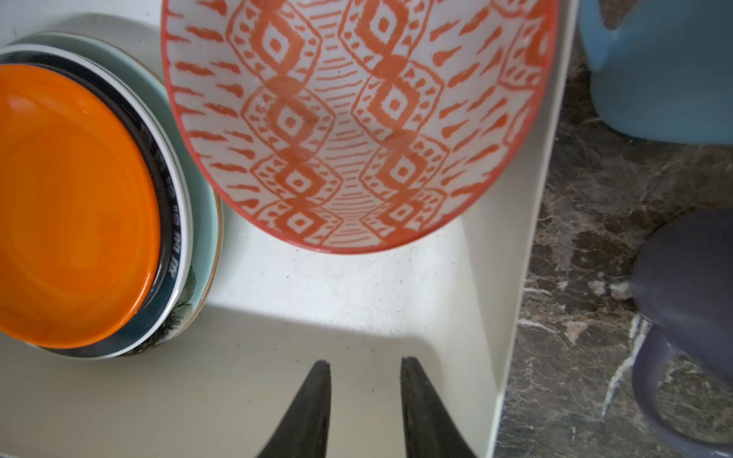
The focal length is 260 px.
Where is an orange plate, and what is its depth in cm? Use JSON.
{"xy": [80, 221], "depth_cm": 15.7}
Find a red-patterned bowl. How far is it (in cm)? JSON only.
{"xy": [355, 112], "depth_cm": 12.1}
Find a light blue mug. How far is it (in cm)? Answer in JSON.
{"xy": [660, 64], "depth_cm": 9.6}
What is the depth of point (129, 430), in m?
0.154
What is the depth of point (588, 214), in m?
0.153
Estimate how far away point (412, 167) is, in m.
0.110
